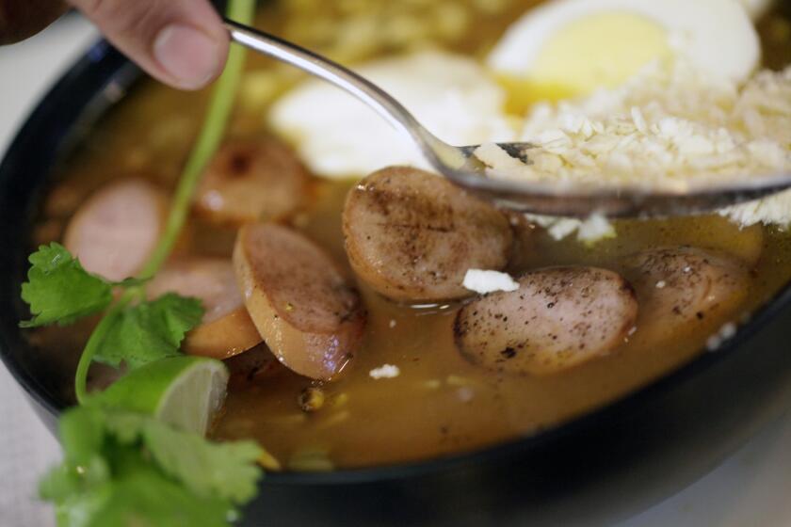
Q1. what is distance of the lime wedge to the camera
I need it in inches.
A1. 8.7 inches.

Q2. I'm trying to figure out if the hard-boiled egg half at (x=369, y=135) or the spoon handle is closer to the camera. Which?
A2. The spoon handle.

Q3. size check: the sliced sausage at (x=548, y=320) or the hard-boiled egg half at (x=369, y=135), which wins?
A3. The hard-boiled egg half.

